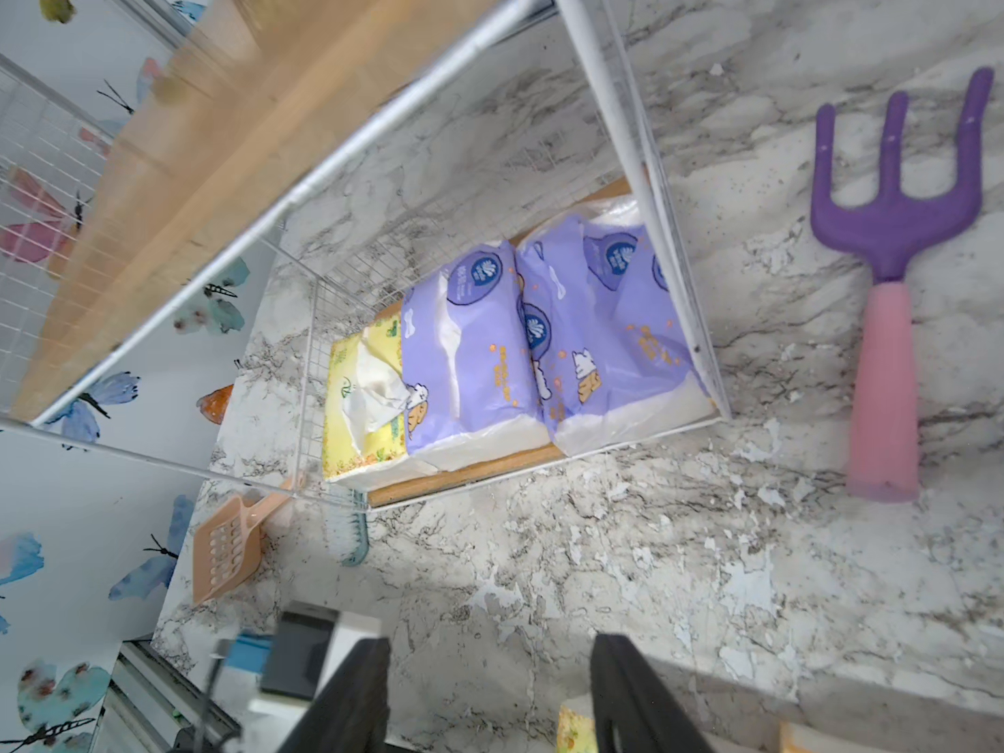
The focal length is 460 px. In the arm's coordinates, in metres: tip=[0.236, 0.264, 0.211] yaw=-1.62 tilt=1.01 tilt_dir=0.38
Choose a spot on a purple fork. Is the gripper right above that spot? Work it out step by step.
Purple fork: at (895, 226)
Where the gripper would land: (688, 642)
Gap right in the picture ≈ 0.140 m
Gap up in the picture ≈ 0.193 m
Picture right, in the arm's axes = (cos(yaw), sin(yaw)) = (cos(-1.62), sin(-1.62)) = (-0.049, -0.999)
Picture up, in the arm's axes = (-sin(yaw), cos(yaw)) = (0.999, -0.049)
Move = gap right * picture right + gap up * picture up = 0.140 * (-0.049, -0.999) + 0.193 * (0.999, -0.049) = (0.186, -0.149) m
Target = tip + move = (0.236, 0.264) + (0.186, -0.149) = (0.422, 0.115) m
Length of the move = sqrt(0.186^2 + (-0.149)^2) = 0.238 m
Lined up (within 0.02 m)? 0.238 >= 0.02, so no
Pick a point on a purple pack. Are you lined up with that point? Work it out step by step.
Purple pack: at (472, 404)
Where the gripper would land: (688, 642)
Gap right in the picture ≈ -0.094 m
Gap up in the picture ≈ 0.128 m
Picture right, in the arm's axes = (cos(yaw), sin(yaw)) = (cos(-1.62), sin(-1.62)) = (-0.049, -0.999)
Picture up, in the arm's axes = (-sin(yaw), cos(yaw)) = (0.999, -0.049)
Move = gap right * picture right + gap up * picture up = -0.094 * (-0.049, -0.999) + 0.128 * (0.999, -0.049) = (0.132, 0.088) m
Target = tip + move = (0.236, 0.264) + (0.132, 0.088) = (0.368, 0.352) m
Length of the move = sqrt(0.132^2 + 0.088^2) = 0.159 m
Lined up (within 0.02 m)? 0.159 >= 0.02, so no
